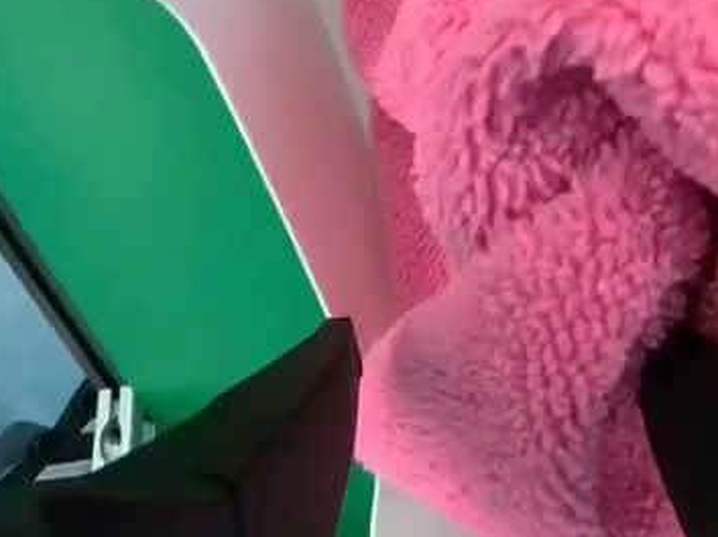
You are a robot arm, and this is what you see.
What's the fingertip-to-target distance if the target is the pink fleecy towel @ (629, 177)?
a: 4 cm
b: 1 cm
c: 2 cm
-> a
